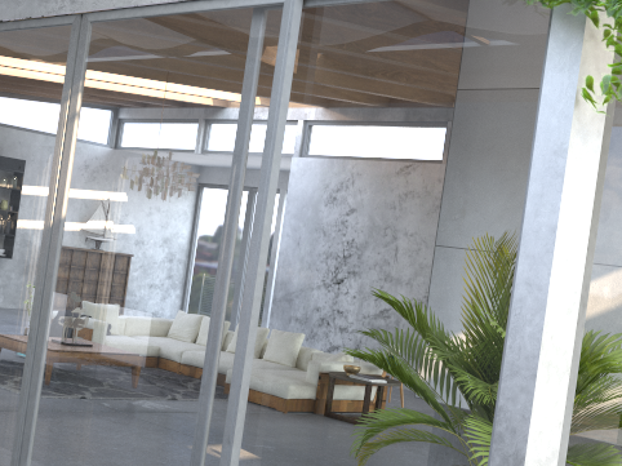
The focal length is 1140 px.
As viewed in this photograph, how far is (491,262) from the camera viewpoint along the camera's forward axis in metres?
4.39

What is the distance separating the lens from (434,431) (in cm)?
449

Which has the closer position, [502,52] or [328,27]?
[502,52]

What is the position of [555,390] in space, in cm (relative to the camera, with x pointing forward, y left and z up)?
(414, -89, -57)

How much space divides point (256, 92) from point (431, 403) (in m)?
1.76

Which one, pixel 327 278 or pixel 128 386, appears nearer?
pixel 327 278

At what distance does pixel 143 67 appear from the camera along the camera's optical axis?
6098 mm

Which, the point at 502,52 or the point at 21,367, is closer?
the point at 502,52

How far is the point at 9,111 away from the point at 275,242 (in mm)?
2589

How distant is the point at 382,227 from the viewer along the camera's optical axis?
4.82 m

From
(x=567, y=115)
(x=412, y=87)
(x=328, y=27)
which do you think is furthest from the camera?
(x=328, y=27)

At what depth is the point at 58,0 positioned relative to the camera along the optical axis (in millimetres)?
6790

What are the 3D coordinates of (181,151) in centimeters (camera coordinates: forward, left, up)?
(577, 65, 41)

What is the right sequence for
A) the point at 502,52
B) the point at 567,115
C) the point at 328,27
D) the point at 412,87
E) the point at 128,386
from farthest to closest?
the point at 128,386
the point at 328,27
the point at 412,87
the point at 502,52
the point at 567,115

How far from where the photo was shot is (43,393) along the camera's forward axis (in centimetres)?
645

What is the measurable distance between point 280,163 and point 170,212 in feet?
2.44

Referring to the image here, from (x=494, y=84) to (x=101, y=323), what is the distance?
2.68 m

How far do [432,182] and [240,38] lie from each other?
4.65 feet

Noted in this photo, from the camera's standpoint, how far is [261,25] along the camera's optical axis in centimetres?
543

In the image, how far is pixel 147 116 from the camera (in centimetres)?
602

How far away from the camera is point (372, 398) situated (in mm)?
4749

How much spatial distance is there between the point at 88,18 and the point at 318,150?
207 cm

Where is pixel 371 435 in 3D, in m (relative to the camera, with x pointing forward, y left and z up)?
(4.73, -0.25, -0.84)
